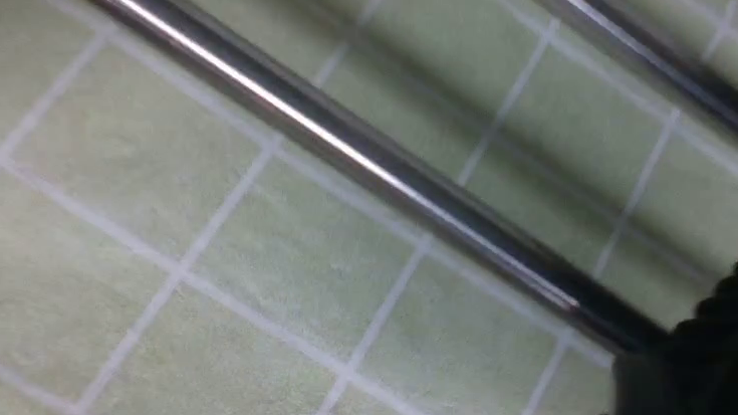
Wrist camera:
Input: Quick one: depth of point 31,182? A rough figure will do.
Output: 24 centimetres
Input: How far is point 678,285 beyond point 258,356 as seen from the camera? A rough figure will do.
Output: 4 centimetres
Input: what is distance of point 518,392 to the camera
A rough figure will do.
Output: 26 centimetres
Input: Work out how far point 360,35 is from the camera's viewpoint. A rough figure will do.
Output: 28 centimetres
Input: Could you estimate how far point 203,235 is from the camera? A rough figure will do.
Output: 25 centimetres
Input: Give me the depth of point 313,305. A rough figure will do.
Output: 25 centimetres
